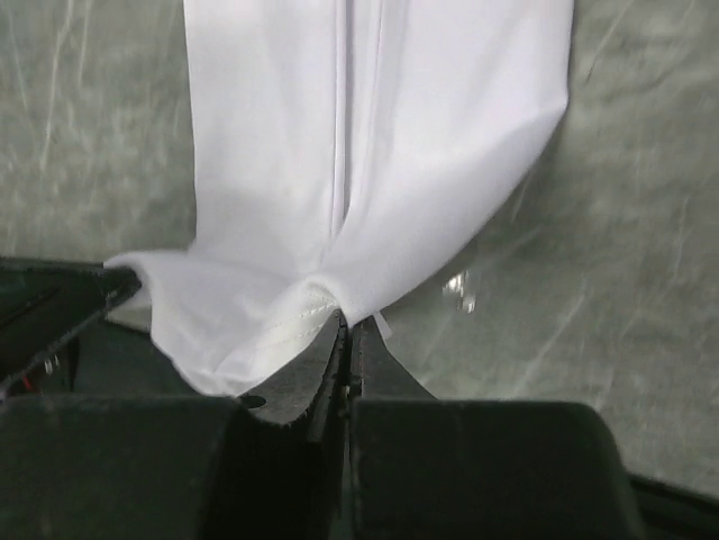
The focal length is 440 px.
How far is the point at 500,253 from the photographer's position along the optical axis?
0.229m

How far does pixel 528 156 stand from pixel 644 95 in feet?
0.175

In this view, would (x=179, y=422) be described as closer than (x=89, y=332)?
Yes

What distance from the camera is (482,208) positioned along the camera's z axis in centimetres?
22.0

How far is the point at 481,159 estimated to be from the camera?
0.727 feet

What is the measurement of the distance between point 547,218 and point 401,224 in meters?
0.073

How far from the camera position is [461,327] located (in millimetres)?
245

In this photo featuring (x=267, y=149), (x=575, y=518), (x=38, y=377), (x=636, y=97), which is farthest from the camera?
(x=38, y=377)

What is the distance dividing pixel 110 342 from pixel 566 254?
0.358 metres

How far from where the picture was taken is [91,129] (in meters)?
0.340

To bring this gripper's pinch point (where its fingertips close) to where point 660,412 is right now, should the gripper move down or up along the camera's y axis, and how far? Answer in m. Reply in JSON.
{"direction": "down", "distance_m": 0.051}

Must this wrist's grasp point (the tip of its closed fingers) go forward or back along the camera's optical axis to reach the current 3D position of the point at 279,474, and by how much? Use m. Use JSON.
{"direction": "back", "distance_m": 0.099}

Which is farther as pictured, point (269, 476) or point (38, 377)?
point (38, 377)

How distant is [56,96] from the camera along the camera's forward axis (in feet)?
1.150

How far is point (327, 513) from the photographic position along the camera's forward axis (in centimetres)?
7.4

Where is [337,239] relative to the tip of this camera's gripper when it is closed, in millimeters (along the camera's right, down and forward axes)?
(-13, -35, 110)

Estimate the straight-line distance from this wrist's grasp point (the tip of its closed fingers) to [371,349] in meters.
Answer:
0.045

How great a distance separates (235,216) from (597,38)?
227 mm

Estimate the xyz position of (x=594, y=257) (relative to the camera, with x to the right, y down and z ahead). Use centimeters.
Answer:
(10.9, -0.5, 21.1)

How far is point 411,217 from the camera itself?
235mm

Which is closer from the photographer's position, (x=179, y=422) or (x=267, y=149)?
(x=179, y=422)

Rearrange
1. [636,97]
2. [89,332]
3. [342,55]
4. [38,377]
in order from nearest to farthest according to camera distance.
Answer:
[636,97], [342,55], [89,332], [38,377]

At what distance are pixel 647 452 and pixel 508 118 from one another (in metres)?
0.179

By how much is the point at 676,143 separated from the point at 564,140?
46 millimetres

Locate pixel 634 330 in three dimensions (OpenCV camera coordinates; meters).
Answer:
(0.127, 0.030, 0.210)

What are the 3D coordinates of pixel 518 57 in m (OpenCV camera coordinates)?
(0.072, -0.101, 0.210)

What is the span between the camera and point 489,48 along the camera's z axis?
0.214 m
